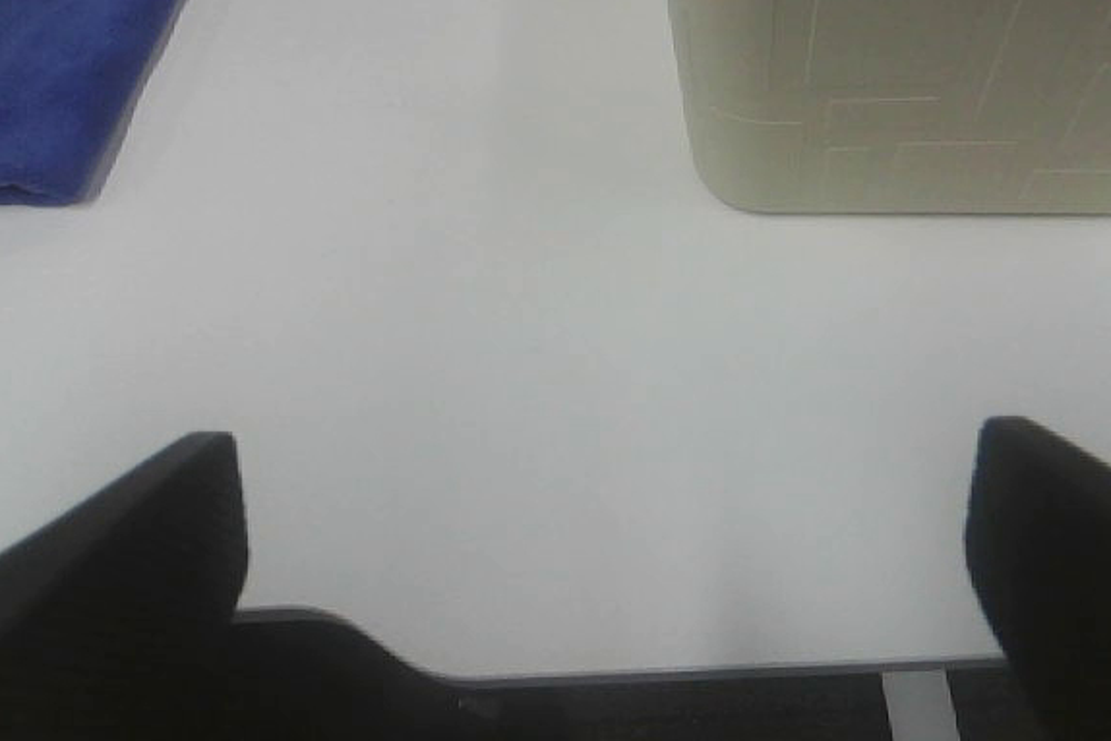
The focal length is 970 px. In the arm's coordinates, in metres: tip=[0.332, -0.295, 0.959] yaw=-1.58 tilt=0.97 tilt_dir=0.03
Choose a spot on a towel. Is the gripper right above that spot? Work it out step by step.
Towel: at (78, 10)
Where the gripper would land: below the picture
Gap right in the picture ~ -0.251 m
Gap up in the picture ~ 0.315 m
Picture right, in the arm's axes = (cos(yaw), sin(yaw)) = (cos(-1.58), sin(-1.58)) = (-0.009, -1.000)
Picture up, in the arm's axes = (-sin(yaw), cos(yaw)) = (1.000, -0.009)
Move = gap right * picture right + gap up * picture up = -0.251 * (-0.009, -1.000) + 0.315 * (1.000, -0.009) = (0.317, 0.248) m
Target = tip + move = (0.332, -0.295) + (0.317, 0.248) = (0.649, -0.047) m
Distance to move = sqrt(0.317**2 + 0.248**2) = 0.402 m
Lined up (within 0.02 m)? 0.402 >= 0.02, so no
